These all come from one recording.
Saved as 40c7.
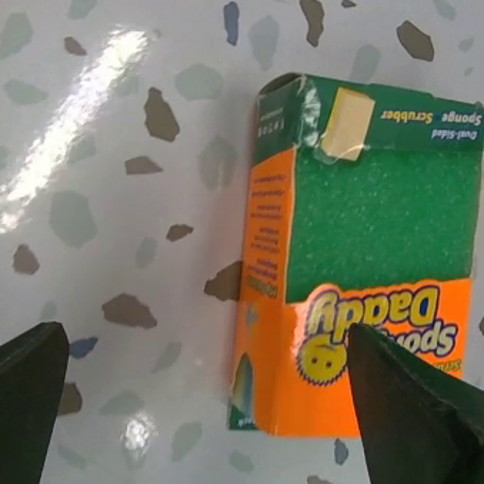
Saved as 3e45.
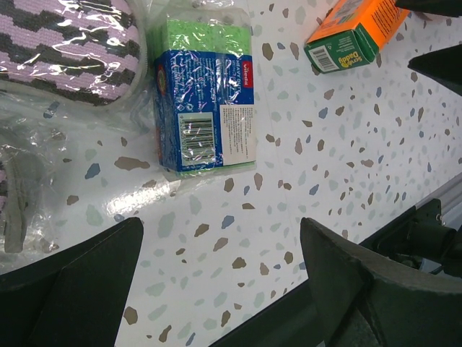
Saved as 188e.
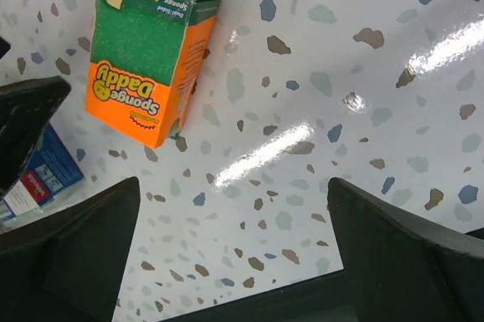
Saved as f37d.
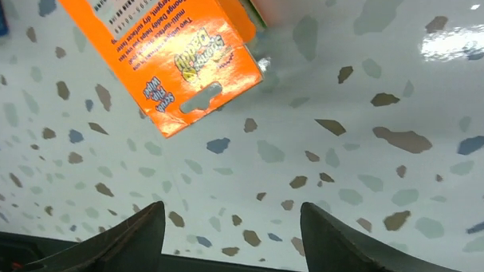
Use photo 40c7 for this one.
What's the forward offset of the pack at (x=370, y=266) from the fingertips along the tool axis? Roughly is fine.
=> approximately 0.04m
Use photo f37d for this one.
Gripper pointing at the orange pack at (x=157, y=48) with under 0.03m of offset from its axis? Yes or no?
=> no
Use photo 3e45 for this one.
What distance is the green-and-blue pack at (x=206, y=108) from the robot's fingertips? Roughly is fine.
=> approximately 0.11m
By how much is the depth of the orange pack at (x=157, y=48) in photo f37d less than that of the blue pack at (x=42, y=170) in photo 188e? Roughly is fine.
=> 0.19m
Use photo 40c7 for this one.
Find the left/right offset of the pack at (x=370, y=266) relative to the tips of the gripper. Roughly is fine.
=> right: 0.05m
